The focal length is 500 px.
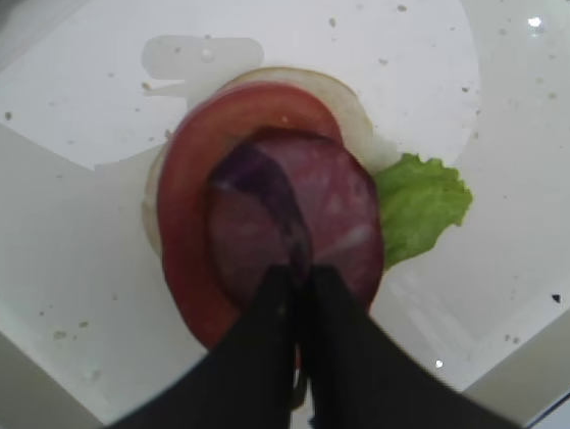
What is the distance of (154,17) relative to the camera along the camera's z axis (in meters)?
0.158

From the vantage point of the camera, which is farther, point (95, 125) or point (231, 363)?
point (95, 125)

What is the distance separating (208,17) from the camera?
0.160m

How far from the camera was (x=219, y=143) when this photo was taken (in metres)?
0.147

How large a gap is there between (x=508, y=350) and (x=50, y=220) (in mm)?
186

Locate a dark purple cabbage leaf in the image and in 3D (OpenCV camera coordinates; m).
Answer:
(259, 184), at (-0.007, -0.008, 0.137)

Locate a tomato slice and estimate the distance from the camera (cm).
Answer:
(188,191), 15.0 cm

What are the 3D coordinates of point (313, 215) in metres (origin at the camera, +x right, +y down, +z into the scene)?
(0.008, 0.000, 0.146)

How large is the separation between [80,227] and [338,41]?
0.109 m

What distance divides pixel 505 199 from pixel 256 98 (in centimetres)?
10.8

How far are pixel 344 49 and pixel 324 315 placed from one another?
4.22 inches

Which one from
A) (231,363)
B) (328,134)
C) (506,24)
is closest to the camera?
(231,363)

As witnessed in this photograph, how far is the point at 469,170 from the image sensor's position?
18.7 cm

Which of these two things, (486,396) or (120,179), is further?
(486,396)

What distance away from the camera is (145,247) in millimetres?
179

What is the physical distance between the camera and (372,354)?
0.079m

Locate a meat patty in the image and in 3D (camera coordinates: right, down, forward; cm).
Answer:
(340, 211), at (1.6, -0.1, 14.6)

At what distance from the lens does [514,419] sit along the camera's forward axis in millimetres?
204

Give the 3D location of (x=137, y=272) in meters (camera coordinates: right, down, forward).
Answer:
(-0.053, 0.020, 0.182)

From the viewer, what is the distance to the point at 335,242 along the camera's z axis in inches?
5.79
